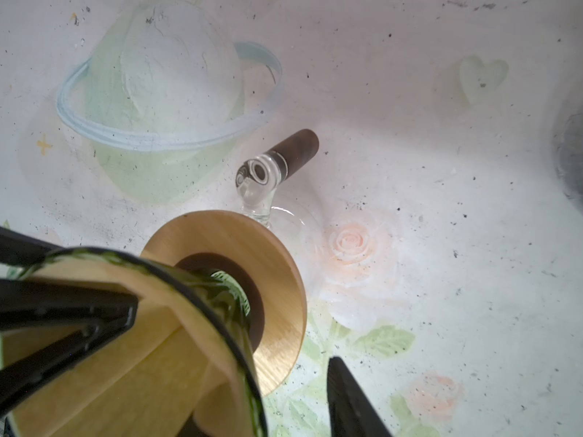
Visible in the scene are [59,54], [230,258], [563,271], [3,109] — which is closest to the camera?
[230,258]

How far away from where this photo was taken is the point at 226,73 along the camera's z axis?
0.804 ft

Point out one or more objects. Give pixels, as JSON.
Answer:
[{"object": "coffee filter", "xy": [152, 363]}]

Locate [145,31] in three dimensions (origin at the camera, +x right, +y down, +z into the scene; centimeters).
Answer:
(-15.4, -18.3, 26.1)

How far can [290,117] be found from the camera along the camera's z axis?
0.235 meters

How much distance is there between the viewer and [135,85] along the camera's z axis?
26.7 cm

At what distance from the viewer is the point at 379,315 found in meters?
0.228

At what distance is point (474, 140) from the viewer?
0.206 meters

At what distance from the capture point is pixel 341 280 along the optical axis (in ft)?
0.766

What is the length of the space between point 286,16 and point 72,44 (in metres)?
0.250

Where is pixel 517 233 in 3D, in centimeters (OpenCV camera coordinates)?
(18.1, 1.2, 20.3)

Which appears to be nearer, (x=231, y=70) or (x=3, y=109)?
(x=231, y=70)

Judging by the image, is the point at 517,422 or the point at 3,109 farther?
the point at 3,109

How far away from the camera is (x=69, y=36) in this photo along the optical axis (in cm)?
28.1

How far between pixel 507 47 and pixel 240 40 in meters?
0.220

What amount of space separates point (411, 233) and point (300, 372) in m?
0.169

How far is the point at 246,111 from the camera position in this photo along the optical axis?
24.3 cm

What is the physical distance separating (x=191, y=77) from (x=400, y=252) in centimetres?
26.0
